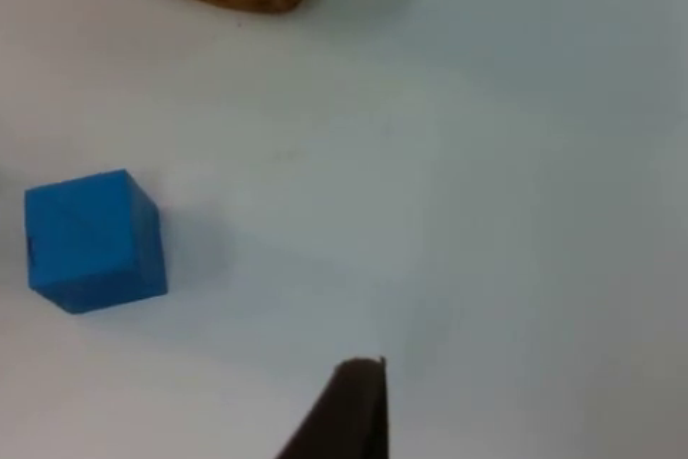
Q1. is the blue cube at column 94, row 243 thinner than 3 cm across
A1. no

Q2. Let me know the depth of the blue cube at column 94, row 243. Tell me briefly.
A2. About 40.3 cm from the camera.

